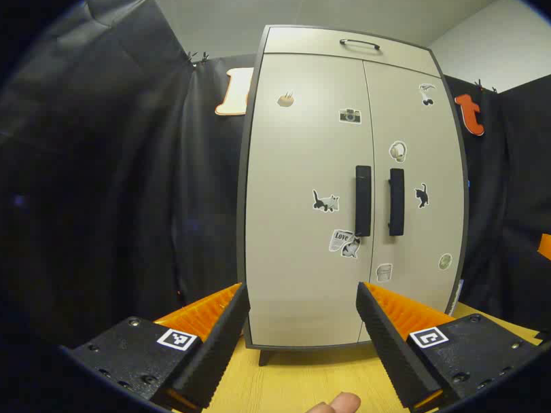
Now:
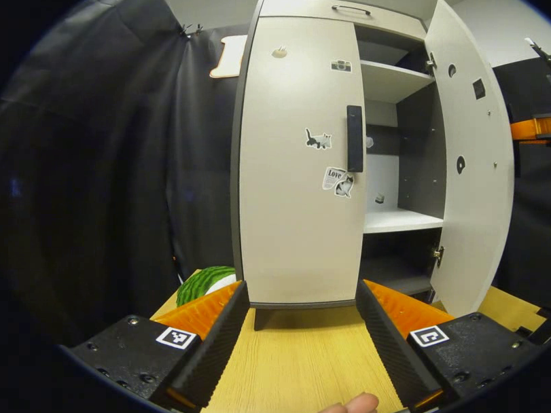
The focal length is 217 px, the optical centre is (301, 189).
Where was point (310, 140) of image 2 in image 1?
[317, 203]
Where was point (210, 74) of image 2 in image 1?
[216, 110]
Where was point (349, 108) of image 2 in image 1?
[358, 168]
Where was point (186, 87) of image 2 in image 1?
[192, 122]
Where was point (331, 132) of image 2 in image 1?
[338, 194]
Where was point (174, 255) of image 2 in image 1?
[179, 289]
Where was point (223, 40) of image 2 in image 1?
[229, 72]
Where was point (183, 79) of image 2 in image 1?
[189, 114]
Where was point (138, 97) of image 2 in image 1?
[142, 132]
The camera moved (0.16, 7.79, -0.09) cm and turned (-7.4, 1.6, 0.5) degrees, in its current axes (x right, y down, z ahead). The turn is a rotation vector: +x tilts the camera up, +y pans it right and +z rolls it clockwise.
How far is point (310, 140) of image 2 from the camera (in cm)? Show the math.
Match in image 1: (317, 203)
Lens distortion: too large to triangulate
Depth by eye: about 40.2 cm
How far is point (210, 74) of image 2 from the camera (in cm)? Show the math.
Match in image 1: (216, 110)
Lens distortion: too large to triangulate
Depth by eye: about 76.1 cm
